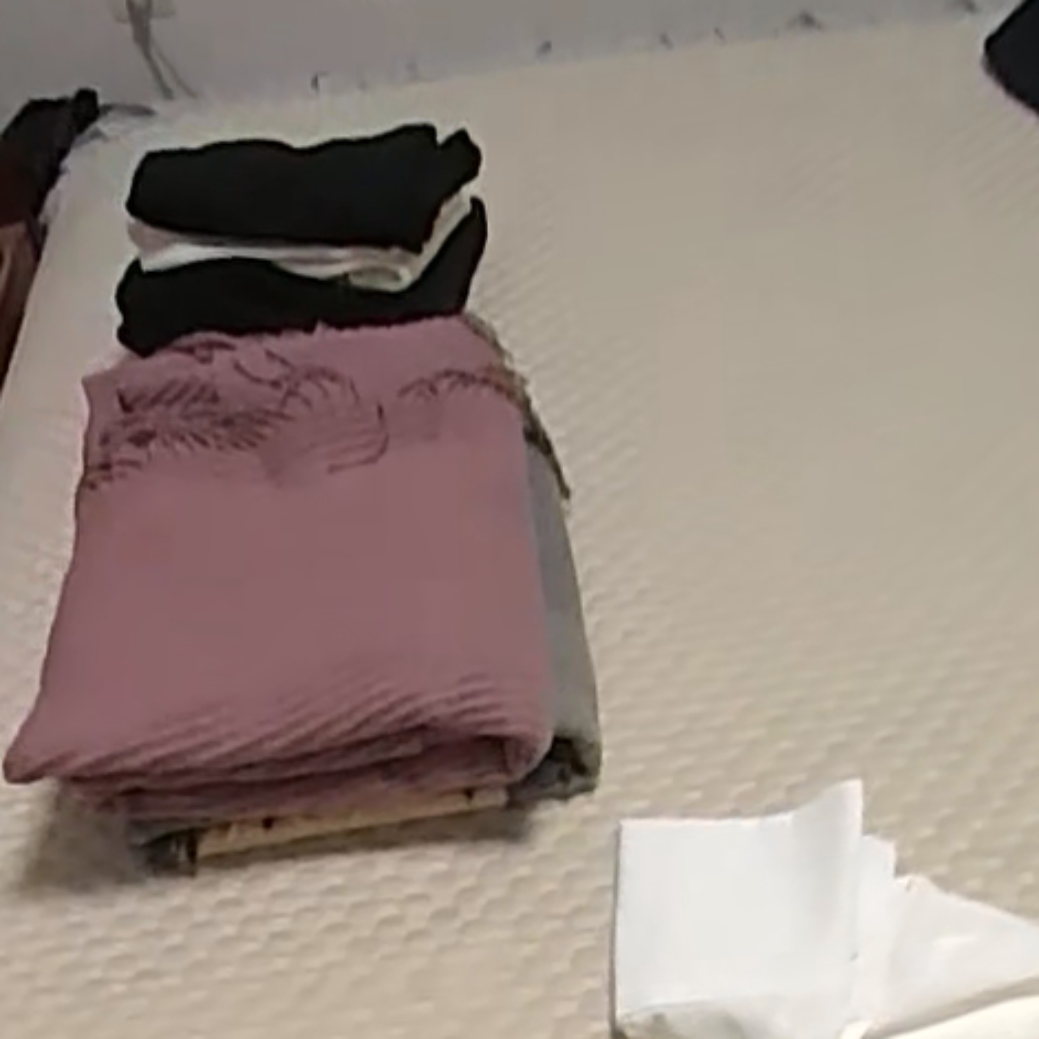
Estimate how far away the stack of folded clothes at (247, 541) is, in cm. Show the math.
Opposite edges: (17, 729), (553, 729)
Actual span ≈ 28.4 cm
Span in pixels = 553 - 17 = 536 px
Focal length ≈ 1450 px
Distance = focal length * actual span / span in pixels = 1450 * 28.4 / 536 = 76.8 cm
